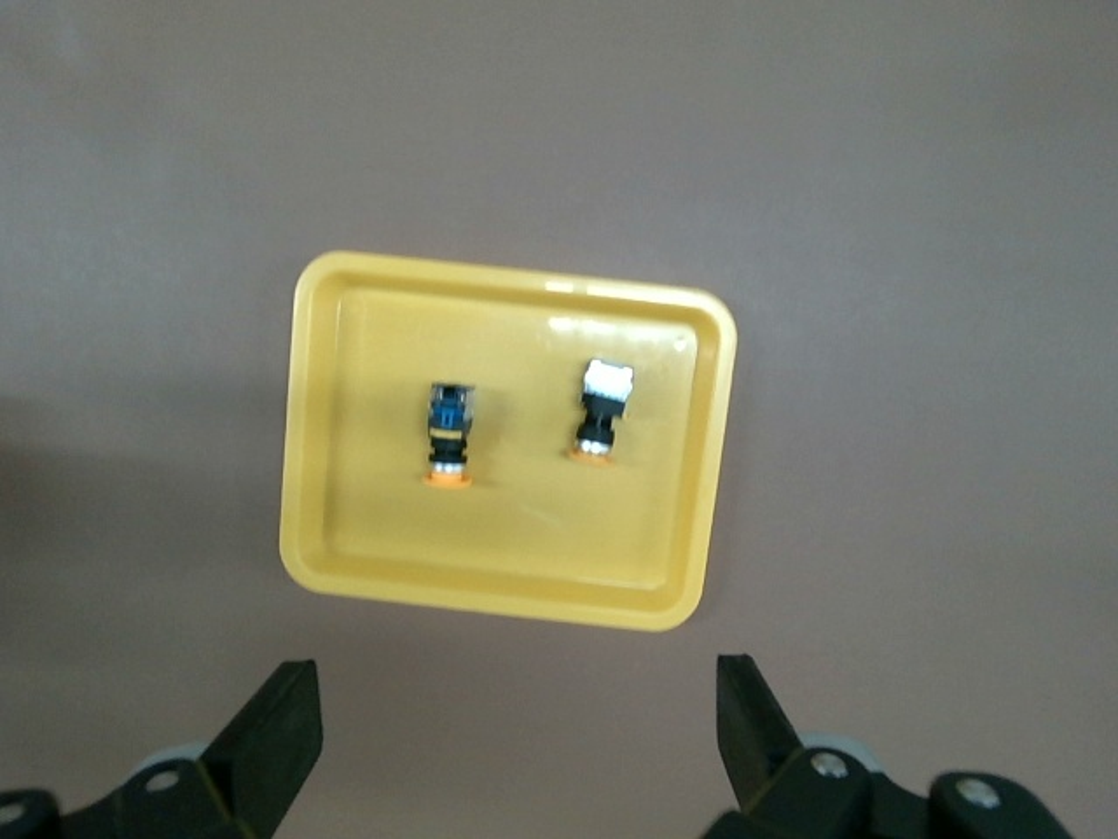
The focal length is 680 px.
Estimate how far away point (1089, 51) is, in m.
0.493
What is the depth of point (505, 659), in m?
0.559
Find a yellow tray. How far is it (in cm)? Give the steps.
Position in the image: (556, 537)
Endpoints: (289, 418), (718, 464)
Size in the image = √((718 - 289)² + (464 - 418)²) = 431 px
True size ≈ 32.9 cm
Depth = focal length · true size / size in the image = 680 · 32.9 / 431 = 51.9 cm
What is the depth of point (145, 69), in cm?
51.9
